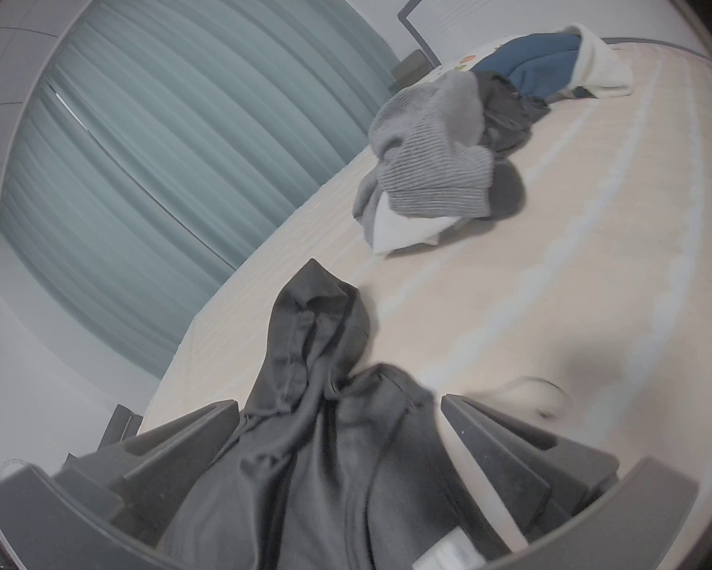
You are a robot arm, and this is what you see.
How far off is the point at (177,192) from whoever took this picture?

I'd estimate 41.2 inches.

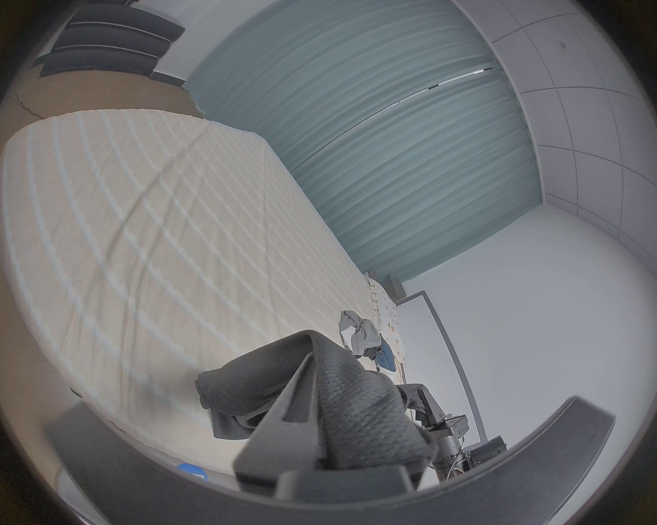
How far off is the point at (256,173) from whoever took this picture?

I'd estimate 30.1 inches.

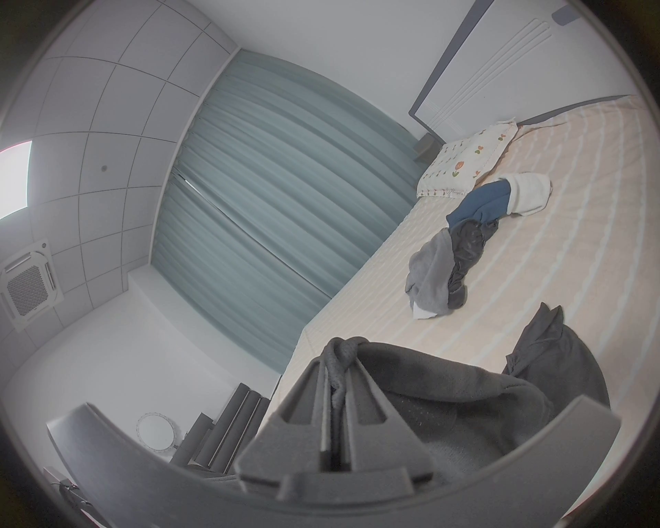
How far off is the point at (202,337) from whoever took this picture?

I'd estimate 82.0 inches.

